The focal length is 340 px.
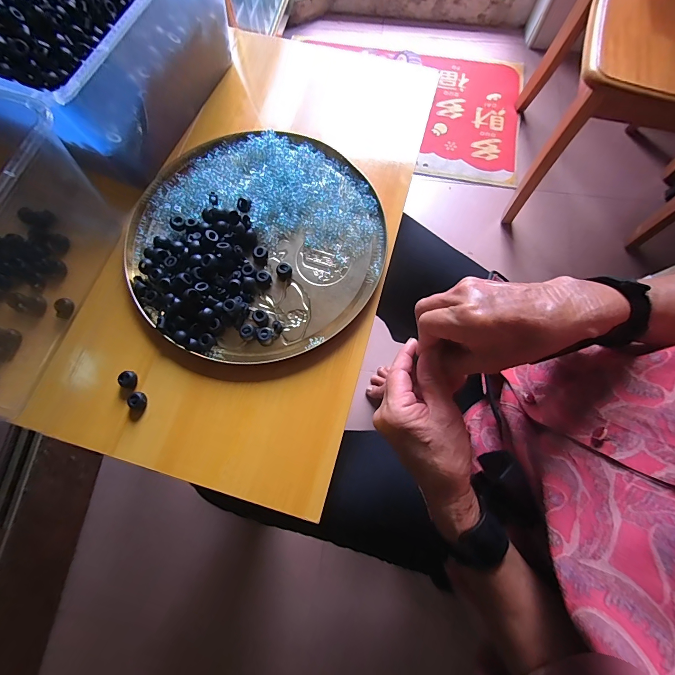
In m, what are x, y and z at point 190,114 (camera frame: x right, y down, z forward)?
(-0.194, -0.293, 0.448)

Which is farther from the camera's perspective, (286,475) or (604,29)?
(604,29)

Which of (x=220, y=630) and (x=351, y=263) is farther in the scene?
(x=220, y=630)

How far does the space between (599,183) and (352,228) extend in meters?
1.024

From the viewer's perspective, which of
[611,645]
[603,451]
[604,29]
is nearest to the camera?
[611,645]

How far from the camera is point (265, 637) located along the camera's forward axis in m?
1.074

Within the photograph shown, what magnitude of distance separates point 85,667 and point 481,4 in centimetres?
219.5

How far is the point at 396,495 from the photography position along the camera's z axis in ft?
1.356

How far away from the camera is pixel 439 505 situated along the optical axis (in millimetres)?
278

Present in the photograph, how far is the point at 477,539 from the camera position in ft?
0.885

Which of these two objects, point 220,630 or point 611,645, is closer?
point 611,645

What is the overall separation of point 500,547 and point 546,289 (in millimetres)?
205

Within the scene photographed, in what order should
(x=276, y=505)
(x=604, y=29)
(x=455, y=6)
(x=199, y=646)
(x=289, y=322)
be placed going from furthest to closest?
(x=455, y=6) → (x=199, y=646) → (x=604, y=29) → (x=289, y=322) → (x=276, y=505)

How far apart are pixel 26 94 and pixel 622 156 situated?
1.340 metres

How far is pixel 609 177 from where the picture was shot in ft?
3.299

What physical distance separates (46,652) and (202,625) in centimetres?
37.6

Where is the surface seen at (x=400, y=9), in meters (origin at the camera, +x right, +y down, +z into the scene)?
(0.220, -1.152, 1.199)

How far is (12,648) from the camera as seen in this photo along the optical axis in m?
0.681

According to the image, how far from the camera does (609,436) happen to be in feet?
0.895

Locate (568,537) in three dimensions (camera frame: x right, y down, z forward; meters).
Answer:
(0.176, 0.152, 0.259)

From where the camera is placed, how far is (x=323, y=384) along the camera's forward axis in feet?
1.216

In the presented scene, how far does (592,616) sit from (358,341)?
10.70 inches

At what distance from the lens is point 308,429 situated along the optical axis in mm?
362
